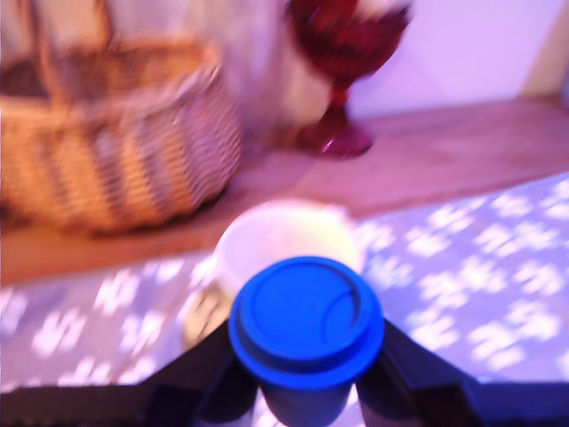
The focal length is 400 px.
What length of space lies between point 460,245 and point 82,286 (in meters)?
0.30

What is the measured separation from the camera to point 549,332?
10.69 inches

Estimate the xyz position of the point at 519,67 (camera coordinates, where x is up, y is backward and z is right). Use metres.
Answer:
(0.209, -0.563, 0.325)

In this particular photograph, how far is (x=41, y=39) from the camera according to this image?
0.24 m

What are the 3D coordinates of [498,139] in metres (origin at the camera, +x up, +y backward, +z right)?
(0.095, -0.491, 0.257)

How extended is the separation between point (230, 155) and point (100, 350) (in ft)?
0.62

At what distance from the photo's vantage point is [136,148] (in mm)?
295

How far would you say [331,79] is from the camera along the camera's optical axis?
423 mm

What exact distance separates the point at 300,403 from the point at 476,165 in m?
0.42

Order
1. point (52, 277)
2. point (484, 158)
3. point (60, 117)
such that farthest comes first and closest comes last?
point (484, 158) → point (52, 277) → point (60, 117)

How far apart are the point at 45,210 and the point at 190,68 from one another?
0.612 feet

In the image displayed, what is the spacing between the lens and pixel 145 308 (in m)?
0.29

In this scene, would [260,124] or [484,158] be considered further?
[260,124]

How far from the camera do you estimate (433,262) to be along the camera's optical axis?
32.3cm

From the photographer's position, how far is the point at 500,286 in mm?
303

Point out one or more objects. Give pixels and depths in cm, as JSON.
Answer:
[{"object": "coffee cup", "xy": [284, 236], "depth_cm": 26.2}, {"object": "coffee capsule", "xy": [307, 321], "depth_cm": 8.9}]

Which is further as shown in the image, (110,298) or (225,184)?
(225,184)

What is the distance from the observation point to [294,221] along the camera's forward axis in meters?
0.26
